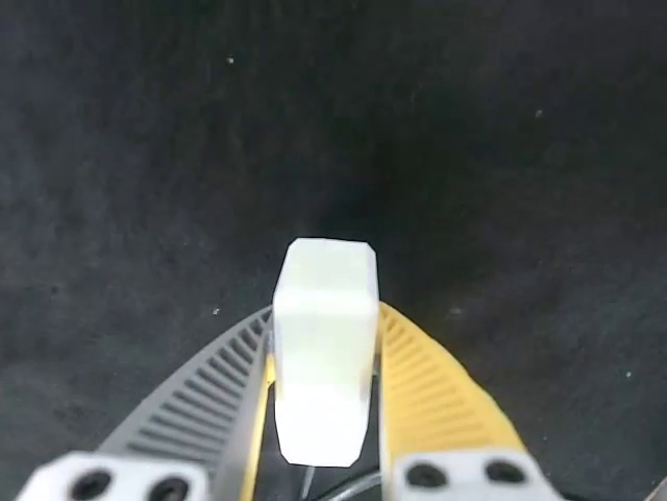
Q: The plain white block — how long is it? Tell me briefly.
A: Taking its longest dimension, the plain white block measures about 6 centimeters.
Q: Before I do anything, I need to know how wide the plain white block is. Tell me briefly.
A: From the image, the width of the plain white block is estimated at 2 centimeters.
